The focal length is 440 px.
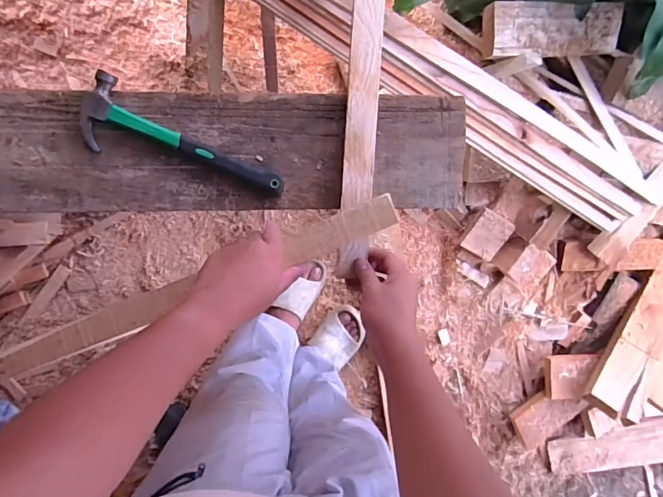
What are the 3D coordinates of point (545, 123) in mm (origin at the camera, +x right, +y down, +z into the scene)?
(482, -282, 950)

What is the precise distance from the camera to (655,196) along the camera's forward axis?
111.4 cm

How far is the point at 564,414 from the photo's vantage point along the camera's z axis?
1.297 m

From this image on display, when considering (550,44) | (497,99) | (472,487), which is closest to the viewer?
(472,487)

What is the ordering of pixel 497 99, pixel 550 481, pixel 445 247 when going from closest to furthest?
pixel 497 99, pixel 445 247, pixel 550 481

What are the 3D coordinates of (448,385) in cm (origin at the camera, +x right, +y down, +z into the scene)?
(34.9, 40.4, 130.8)

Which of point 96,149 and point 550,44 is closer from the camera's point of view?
point 96,149

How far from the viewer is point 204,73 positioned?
0.595 metres

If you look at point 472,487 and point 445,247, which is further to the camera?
point 445,247

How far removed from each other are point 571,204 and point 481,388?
0.599 m

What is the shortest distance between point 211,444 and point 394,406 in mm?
252

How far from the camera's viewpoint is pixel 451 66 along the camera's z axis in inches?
29.75

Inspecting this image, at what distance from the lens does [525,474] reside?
1.402 metres

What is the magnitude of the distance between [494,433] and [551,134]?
0.902 meters

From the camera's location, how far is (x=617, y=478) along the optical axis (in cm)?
144.3

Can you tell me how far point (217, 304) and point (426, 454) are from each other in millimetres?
253

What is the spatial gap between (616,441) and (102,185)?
156.8cm

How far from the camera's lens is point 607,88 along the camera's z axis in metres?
1.060

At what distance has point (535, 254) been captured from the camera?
3.882 ft

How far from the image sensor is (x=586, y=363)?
124.3cm

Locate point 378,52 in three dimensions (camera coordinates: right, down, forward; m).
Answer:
(0.061, -0.253, 0.553)

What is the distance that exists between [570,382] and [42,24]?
5.091 ft

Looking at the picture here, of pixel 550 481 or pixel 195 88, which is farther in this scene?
pixel 550 481
